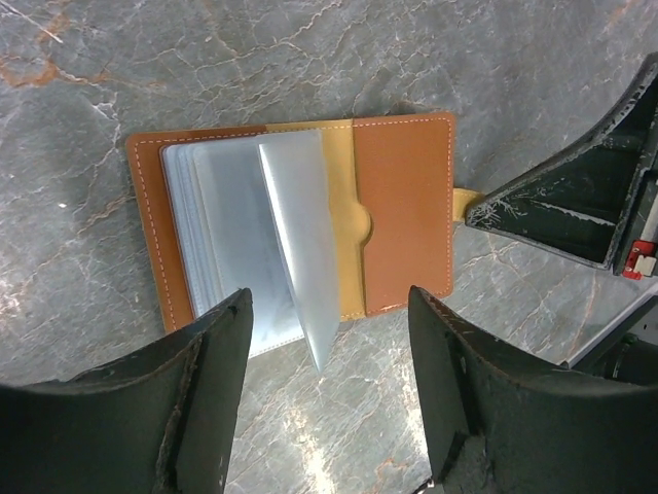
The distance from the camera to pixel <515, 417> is 62 millimetres.
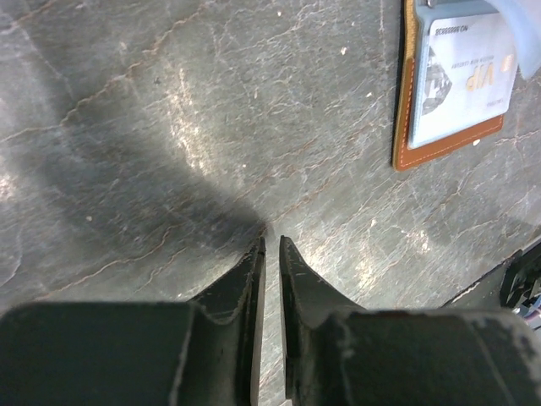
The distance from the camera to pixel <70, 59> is 91 millimetres.
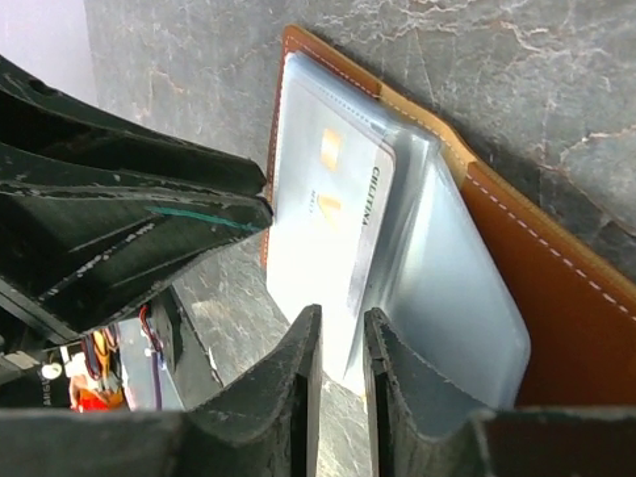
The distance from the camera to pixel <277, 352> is 107 millimetres.
